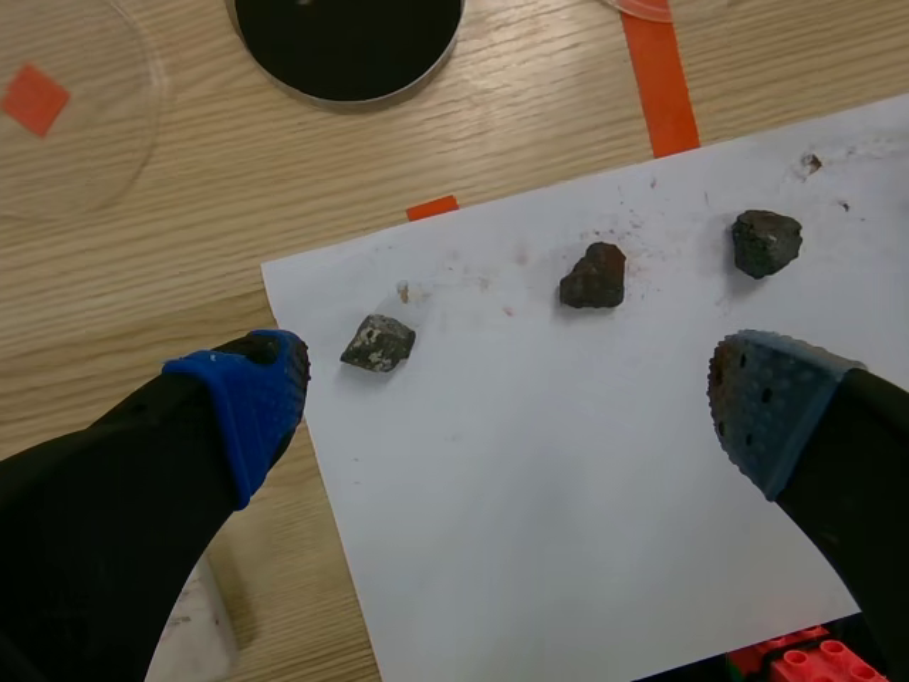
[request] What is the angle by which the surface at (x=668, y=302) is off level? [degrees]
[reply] 0
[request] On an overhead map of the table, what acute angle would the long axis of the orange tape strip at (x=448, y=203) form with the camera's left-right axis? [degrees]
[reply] 19
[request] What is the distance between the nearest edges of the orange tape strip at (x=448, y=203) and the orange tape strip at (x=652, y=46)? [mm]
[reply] 81
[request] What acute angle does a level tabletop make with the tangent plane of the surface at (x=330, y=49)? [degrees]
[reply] 2
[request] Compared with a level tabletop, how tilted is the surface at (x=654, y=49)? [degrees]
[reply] 1
